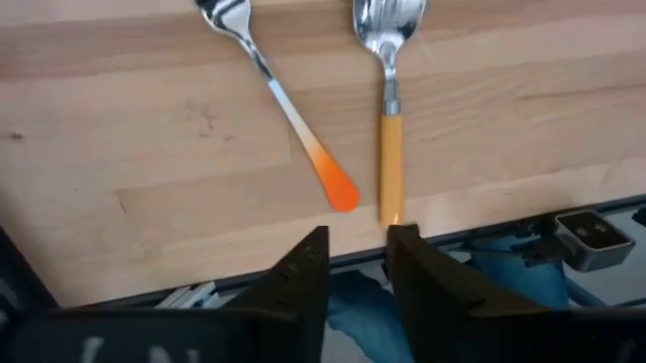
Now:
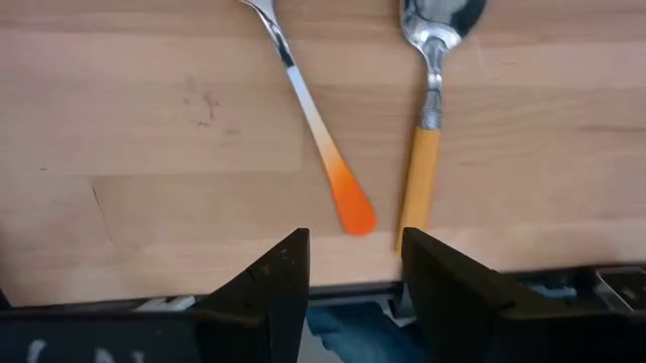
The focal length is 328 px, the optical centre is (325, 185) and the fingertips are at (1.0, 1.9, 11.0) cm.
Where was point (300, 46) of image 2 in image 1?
[276, 62]
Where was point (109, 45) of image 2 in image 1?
[116, 82]
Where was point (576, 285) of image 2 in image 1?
[540, 232]
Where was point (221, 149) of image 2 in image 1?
[222, 154]
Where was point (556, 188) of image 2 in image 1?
[509, 150]
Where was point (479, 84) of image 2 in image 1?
[429, 72]
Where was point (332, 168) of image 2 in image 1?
[317, 159]
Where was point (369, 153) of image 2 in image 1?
[346, 141]
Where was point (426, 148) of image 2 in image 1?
[392, 132]
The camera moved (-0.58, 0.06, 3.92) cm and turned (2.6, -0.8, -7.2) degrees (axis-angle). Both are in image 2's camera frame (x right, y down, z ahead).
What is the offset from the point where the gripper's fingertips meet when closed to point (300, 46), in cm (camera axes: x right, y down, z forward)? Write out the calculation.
In image 1: (276, 62)
Lens distortion: small
Without the rotation = (276, 62) rotated by (-2.6, 0.8, 7.2) degrees = (296, 74)
Shift in y = 74 - 46 = 28 px
Pixels from centre = 74 - 185 = -111 px
Depth = (focal length * move down - pixels from centre * move ahead) / shift = (328 * 0.06 - (-111) * 3.92) / 28 = (19.68 - (-435.12)) / 28 = 454.8 / 28 = 16.2 cm
Right of the camera = (x - centre x) * depth / focal length = (300 - 325) * 16.2 / 328 = -1.2 cm
Down from the camera = (y - centre y) * depth / focal length = (46 - 185) * 16.2 / 328 = -6.9 cm
Offset = (right, down, depth) - fingertips = (-1.2, -6.9, 16.2) - (1.0, 1.9, 11.0) = (-2.2, -8.8, 5.2) cm
Between the fingers? no
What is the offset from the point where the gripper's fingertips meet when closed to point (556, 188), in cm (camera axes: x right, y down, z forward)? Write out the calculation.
In image 1: (509, 150)
Lens distortion: small
Without the rotation = (509, 150) rotated by (-2.6, 0.8, 7.2) degrees = (517, 188)
Shift in x = 517 - 556 = -39 px
Pixels from centre = 517 - 325 = 192 px
Depth = (focal length * move right - pixels from centre * move ahead) / shift = (328 * (-0.58) - 192 * 3.92) / (-39) = (-190.24 - 752.64) / (-39) = -942.88 / (-39) = 24.2 cm
Right of the camera ≈ 17.3 cm
Down from the camera ≈ 0.2 cm
Offset = (right, down, depth) - fingertips = (17.3, 0.2, 24.2) - (1.0, 1.9, 11.0) = (16.3, -1.7, 13.2) cm
Between the fingers? no
